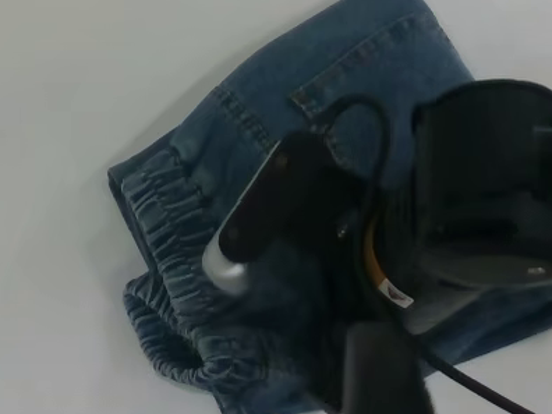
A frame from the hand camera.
### I want to know how far the spot at pixel 49,103 is from the camera.
[A] 100.6 cm
[B] 52.7 cm
[C] 27.6 cm
[B] 52.7 cm

### Please identify which of the spot at pixel 209,345 and the spot at pixel 463,46 is nearest the camera.
[A] the spot at pixel 463,46
[B] the spot at pixel 209,345
[B] the spot at pixel 209,345

### How far apart are the spot at pixel 42,140 and the spot at pixel 140,176 in real space, point to point?
[A] 8.0 cm
[B] 15.8 cm
[C] 4.0 cm
[D] 31.3 cm
[A] 8.0 cm

### Can you tell how far the spot at pixel 305,365 is from the camera?
[A] 129.1 cm
[B] 43.3 cm
[C] 74.8 cm
[D] 223.0 cm
[B] 43.3 cm

### what depth is the spot at pixel 188,99 at
[A] 79.9 cm
[B] 34.2 cm
[C] 122.2 cm
[D] 52.3 cm
[D] 52.3 cm

### So how far away from us is the spot at pixel 42,140 in this picture?
[A] 52.2 cm
[B] 95.2 cm
[C] 173.9 cm
[A] 52.2 cm

